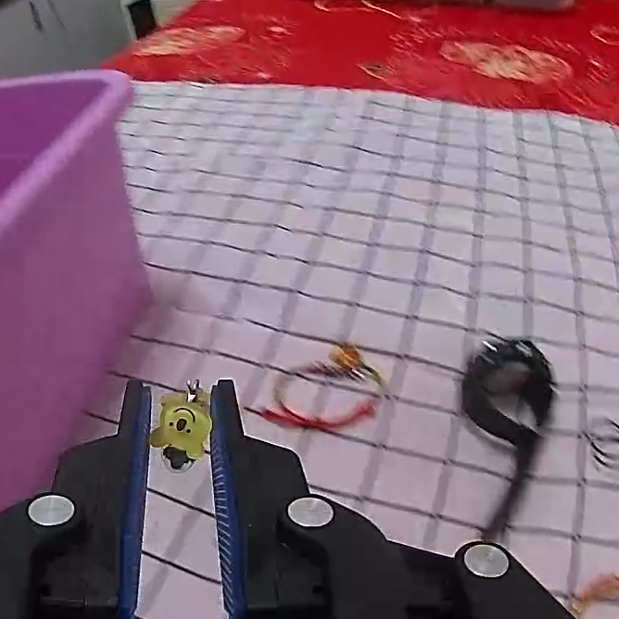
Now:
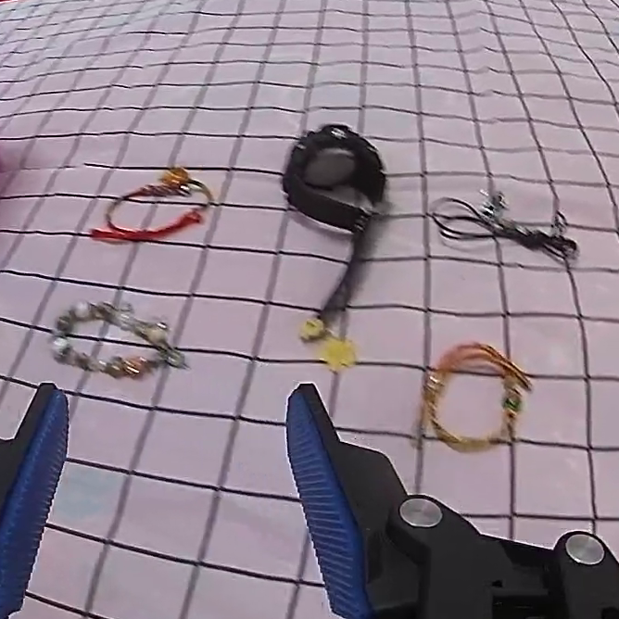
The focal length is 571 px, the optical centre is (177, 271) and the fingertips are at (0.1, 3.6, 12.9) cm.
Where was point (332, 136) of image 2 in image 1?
[517, 351]
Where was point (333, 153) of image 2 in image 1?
[514, 367]
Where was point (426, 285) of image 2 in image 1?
[577, 511]
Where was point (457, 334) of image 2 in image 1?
[599, 564]
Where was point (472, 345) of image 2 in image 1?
[610, 575]
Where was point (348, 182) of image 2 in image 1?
[516, 389]
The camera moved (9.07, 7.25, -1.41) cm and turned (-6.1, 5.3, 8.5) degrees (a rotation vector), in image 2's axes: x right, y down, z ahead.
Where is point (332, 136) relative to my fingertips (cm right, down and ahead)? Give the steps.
In image 1: (517, 351)
Lens distortion: too large to triangulate
Depth ≈ 34.7 cm
Right of the camera ≈ 9.9 cm
Down from the camera ≈ -8.6 cm
Offset = (right, down, depth) − fingertips = (9.9, -8.6, 34.7) − (0.1, 3.6, 12.9) = (9.8, -12.2, 21.8) cm
Between the fingers? no
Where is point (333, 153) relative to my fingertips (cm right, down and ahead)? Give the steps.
In image 1: (514, 367)
Lens distortion: too large to triangulate
Depth ≈ 35.1 cm
Right of the camera ≈ 10.0 cm
Down from the camera ≈ -7.6 cm
Offset = (right, down, depth) − fingertips = (10.0, -7.6, 35.1) − (0.1, 3.6, 12.9) = (9.9, -11.2, 22.2) cm
Between the fingers? no
